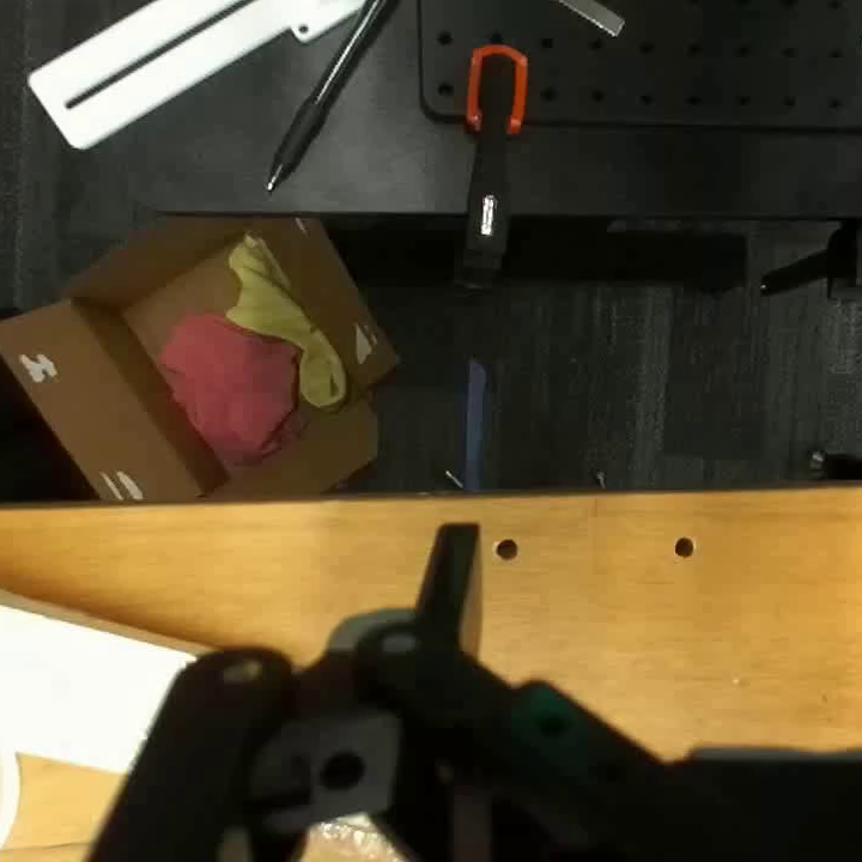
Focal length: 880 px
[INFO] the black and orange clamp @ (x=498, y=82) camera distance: 437 mm
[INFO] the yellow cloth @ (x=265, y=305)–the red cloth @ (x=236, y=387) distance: 112 mm
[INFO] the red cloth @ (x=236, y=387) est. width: 176 mm
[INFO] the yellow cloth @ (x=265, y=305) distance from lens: 1139 mm
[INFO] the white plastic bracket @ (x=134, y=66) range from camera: 439 mm
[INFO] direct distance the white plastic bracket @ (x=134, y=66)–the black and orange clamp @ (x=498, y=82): 182 mm
